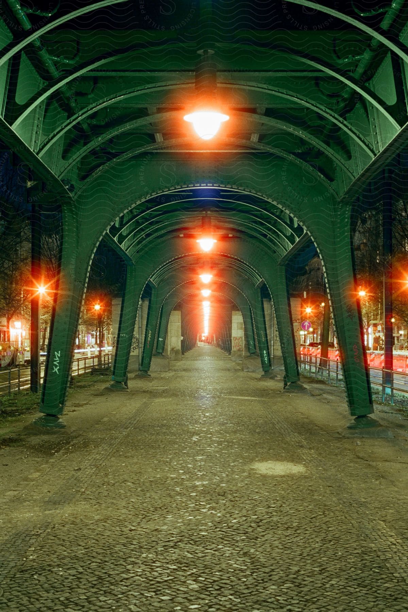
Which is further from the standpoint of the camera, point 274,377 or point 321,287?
point 321,287

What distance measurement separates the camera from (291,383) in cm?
2039

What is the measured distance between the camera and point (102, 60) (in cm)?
766

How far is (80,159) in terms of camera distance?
36.1ft

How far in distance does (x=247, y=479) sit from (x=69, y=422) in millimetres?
6146

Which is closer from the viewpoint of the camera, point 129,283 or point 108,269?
point 129,283

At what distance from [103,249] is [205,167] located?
9.16 meters

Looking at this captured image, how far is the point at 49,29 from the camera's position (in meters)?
6.46

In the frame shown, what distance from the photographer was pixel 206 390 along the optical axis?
20688mm

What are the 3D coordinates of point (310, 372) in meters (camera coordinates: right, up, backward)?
(4.41, -2.77, -26.11)

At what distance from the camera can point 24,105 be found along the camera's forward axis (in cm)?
738

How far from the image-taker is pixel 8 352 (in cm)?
3950

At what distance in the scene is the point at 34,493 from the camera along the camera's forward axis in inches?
280

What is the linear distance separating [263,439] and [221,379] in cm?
1529

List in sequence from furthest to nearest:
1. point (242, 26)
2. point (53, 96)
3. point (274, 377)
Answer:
point (274, 377)
point (53, 96)
point (242, 26)

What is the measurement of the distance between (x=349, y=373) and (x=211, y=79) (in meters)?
6.83

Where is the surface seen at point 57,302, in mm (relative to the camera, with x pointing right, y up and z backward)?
(-2724, 60, -11688)

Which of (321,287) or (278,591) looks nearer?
(278,591)

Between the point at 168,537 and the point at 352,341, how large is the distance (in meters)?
6.89

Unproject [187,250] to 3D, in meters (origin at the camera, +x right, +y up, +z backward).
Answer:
(-0.56, 1.92, -21.92)

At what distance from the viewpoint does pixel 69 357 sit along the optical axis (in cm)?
1185

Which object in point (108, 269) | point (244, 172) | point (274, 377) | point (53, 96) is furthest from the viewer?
point (108, 269)

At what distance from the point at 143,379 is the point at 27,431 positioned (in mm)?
14514
